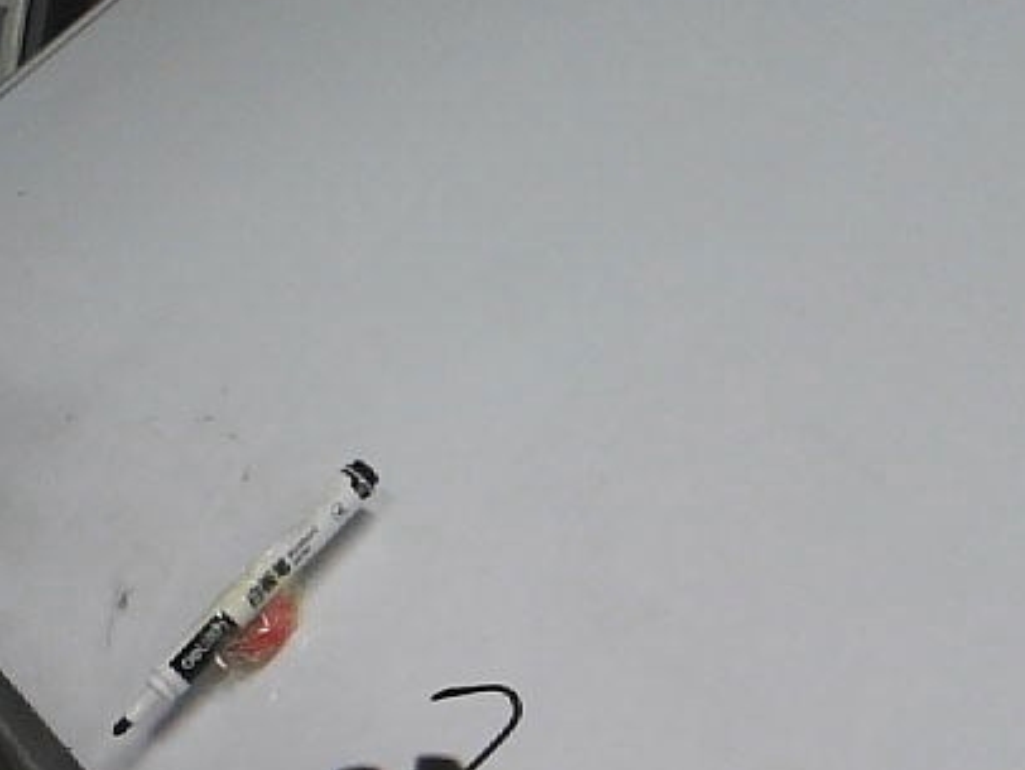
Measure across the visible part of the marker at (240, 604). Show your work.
Physical size ≈ 13.3 cm
Edges: (118, 732), (370, 470)
Apparent size = sqrt((370 - 118)^2 + (732 - 470)^2) = 364 px
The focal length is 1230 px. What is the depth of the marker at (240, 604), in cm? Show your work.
Distance from the camera = focal length * physical size / apparent size = 1230 * 13.3 / 364 = 44.9 cm
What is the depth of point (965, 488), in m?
0.38
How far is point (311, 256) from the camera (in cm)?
61.0
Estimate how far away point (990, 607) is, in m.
0.35
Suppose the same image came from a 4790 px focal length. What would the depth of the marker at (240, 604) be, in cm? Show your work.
Distance from the camera = focal length * physical size / apparent size = 4790 * 13.3 / 364 = 175.0 cm
